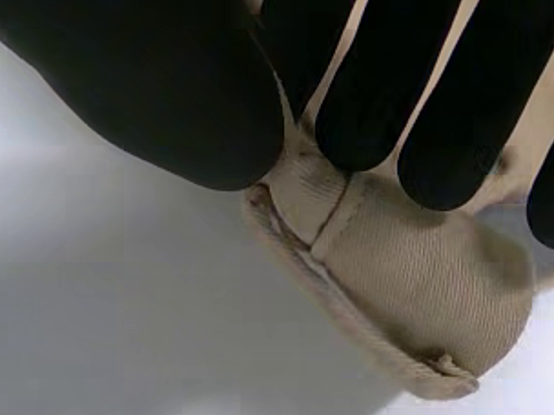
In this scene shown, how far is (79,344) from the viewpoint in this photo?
17.8 cm

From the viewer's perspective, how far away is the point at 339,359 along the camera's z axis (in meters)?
0.21

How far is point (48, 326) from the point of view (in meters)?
0.18

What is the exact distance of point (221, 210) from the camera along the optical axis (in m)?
0.22

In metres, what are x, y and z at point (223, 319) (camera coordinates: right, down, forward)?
(-0.014, 0.031, 0.201)

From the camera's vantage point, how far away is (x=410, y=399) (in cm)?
22.3

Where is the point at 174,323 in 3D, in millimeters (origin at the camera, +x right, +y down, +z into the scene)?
(-27, 31, 193)

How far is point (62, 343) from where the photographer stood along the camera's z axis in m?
0.18

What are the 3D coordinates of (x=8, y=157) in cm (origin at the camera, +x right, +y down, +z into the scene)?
(-6.8, -1.3, 19.0)

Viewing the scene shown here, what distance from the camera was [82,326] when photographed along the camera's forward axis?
18.1 cm

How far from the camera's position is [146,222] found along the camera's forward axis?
0.663 feet

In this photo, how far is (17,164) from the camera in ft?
0.63
